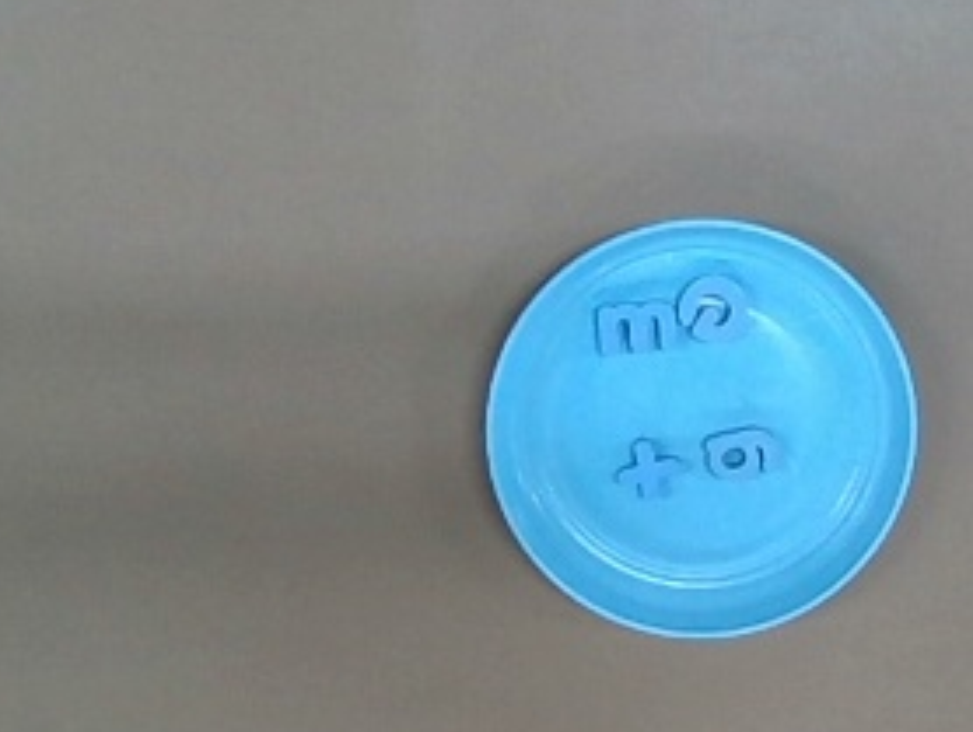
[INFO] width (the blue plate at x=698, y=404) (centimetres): 19.6
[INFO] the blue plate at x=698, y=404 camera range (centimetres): 63.8
